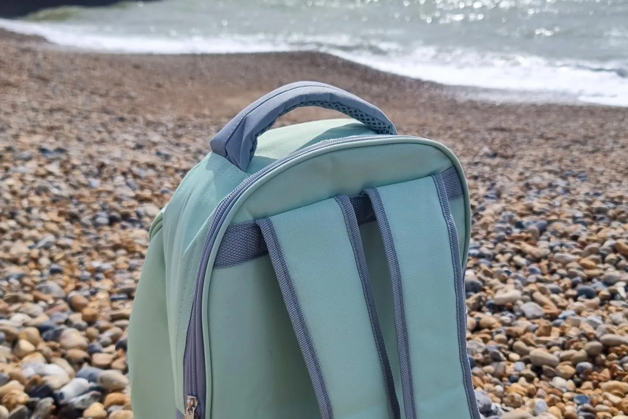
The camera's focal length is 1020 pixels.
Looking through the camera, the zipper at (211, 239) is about 723mm away.
